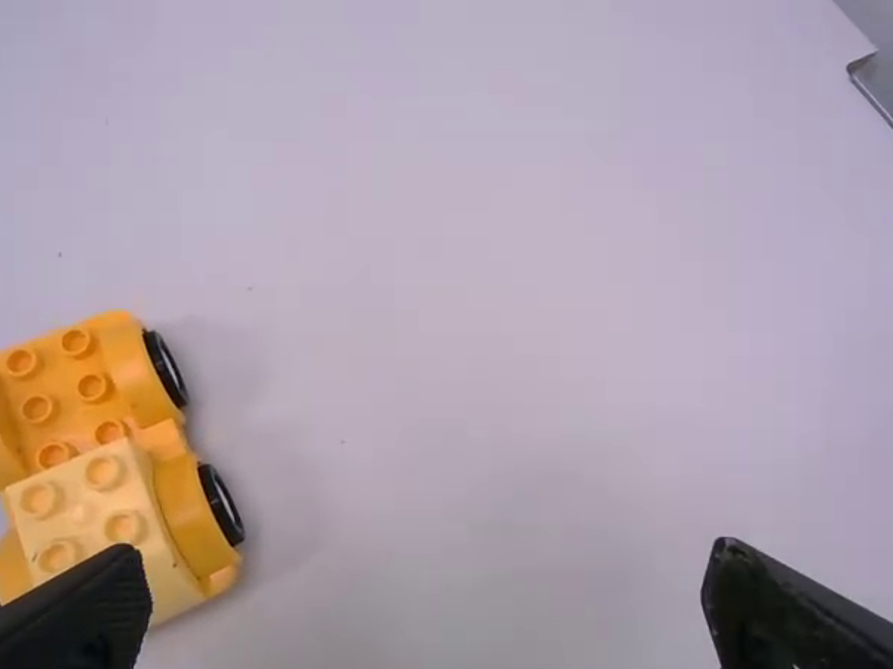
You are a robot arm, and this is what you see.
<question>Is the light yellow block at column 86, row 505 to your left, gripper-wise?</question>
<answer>yep</answer>
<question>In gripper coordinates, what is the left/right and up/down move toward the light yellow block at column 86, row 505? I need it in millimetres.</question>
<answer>86 to the left, then 24 down</answer>
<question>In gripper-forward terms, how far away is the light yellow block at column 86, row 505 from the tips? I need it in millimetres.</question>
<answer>46</answer>
